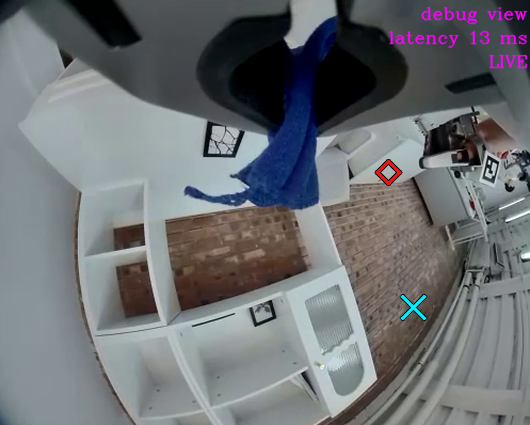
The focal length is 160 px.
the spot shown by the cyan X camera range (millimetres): 1000
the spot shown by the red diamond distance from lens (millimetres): 1167
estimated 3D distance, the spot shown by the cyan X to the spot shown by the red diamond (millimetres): 1323
